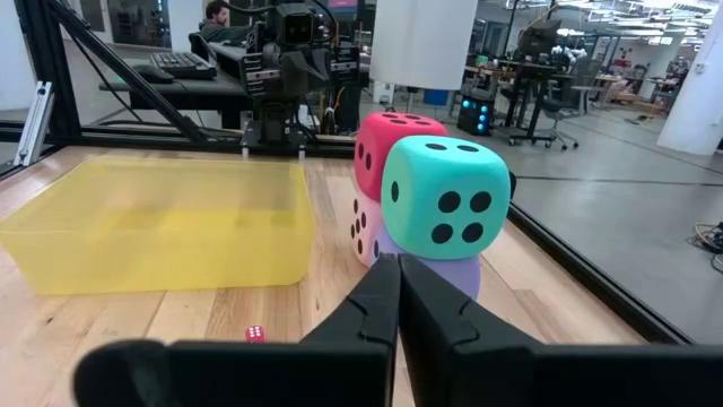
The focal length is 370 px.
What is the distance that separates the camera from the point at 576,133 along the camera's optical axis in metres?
5.132

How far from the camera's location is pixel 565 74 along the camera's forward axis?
4.450m

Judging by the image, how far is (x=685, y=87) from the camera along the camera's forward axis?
4.240 metres

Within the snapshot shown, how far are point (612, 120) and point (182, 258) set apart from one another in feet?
20.010

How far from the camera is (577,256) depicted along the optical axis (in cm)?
44.8

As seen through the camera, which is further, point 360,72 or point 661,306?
point 661,306

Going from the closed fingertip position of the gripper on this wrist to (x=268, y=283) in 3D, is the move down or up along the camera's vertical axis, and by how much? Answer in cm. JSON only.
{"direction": "down", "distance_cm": 5.8}

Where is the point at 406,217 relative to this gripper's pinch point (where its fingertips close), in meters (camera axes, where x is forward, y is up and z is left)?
(0.164, 0.008, -0.021)

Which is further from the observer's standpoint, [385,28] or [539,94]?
[539,94]

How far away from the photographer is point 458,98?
527.3 cm

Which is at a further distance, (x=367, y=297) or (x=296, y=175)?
(x=296, y=175)

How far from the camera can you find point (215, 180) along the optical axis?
0.457 metres

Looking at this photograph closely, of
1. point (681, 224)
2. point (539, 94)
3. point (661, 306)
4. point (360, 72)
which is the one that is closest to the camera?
point (360, 72)

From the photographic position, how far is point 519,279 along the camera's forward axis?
0.417 metres

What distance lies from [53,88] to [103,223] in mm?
352

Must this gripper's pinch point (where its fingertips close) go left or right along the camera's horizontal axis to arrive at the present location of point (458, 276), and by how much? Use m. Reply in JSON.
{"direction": "right", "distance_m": 0.066}

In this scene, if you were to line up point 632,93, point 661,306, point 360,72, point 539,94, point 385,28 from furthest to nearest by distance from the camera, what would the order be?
1. point 632,93
2. point 539,94
3. point 661,306
4. point 360,72
5. point 385,28

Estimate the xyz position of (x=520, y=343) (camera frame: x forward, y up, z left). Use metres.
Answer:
(0.056, -0.021, -0.024)

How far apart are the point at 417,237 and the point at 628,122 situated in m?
5.944

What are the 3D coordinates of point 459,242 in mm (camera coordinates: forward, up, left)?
(279, -29, -73)

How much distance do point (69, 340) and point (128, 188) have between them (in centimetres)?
21.6

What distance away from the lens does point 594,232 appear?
2511mm

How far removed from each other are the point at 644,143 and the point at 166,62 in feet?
18.897

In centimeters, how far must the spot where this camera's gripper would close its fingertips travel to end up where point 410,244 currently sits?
17.0

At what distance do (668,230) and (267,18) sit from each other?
3.199m

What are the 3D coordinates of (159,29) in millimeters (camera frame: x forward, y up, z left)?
(4133, 1970, 2306)

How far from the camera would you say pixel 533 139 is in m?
4.600
